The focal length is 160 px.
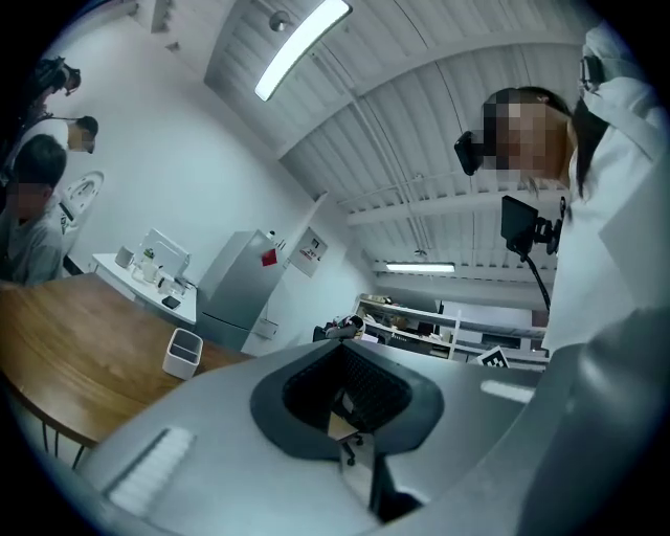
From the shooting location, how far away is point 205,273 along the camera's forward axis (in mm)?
1393

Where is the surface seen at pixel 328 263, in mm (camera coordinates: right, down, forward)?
(-139, -29, 2541)

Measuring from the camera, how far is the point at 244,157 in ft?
5.48

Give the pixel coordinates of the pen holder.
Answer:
[183, 353]

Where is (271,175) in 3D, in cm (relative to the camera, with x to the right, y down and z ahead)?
(-92.5, -127.8, 198.0)

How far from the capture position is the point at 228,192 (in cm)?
158.2

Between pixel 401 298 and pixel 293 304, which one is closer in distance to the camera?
pixel 293 304

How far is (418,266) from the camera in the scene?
8.040 feet

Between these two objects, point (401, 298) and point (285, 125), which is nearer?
point (285, 125)

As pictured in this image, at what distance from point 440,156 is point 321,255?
2.03 m

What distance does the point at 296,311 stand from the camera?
7.003 feet

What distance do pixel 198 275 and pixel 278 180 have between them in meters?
1.65

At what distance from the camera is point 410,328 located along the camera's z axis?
2962 mm

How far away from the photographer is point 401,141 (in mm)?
1397

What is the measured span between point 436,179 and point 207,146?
2.79 meters

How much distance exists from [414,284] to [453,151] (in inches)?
113.28

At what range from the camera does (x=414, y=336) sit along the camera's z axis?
2.36 metres

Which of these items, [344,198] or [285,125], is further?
[344,198]
